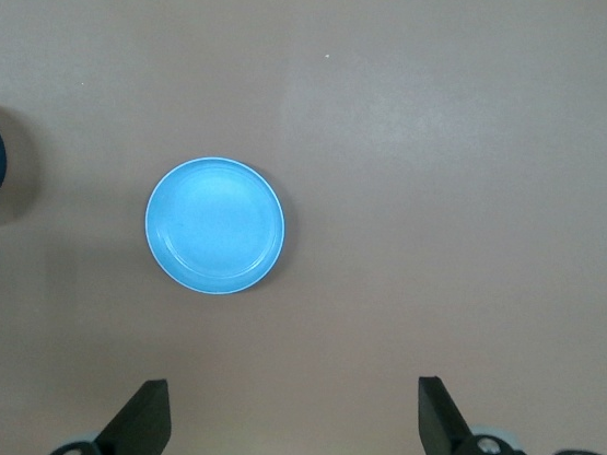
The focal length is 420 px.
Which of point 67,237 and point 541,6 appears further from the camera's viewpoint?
point 67,237

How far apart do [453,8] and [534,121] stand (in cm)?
19.5

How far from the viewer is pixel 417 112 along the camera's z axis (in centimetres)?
59.2

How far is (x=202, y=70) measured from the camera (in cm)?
59.3

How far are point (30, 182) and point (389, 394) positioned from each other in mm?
630

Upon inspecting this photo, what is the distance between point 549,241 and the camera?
61.3 cm

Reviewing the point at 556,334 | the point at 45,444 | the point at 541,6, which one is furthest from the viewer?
the point at 45,444

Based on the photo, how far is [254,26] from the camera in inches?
22.90

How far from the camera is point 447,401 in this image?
0.415 feet

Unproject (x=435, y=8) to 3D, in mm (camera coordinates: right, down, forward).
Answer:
(181, -299, 569)

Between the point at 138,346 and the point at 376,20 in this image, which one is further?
the point at 138,346

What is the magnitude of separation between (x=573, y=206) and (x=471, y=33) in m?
0.29

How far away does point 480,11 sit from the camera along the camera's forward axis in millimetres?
567

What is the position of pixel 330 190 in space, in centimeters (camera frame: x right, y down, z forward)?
(4.0, -5.3, 61.4)

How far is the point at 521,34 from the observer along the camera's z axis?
56.9 centimetres

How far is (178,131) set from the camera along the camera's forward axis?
0.61 metres

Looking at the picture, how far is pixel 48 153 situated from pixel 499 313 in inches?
27.87

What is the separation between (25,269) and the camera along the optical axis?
0.65 meters

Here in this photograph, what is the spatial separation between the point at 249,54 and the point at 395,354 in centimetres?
49.3

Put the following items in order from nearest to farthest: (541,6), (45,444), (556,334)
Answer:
(541,6) → (556,334) → (45,444)

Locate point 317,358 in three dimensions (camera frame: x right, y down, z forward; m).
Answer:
(0.023, 0.204, 0.657)

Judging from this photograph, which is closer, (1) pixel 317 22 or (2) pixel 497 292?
(1) pixel 317 22

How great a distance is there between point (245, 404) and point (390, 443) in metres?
0.24
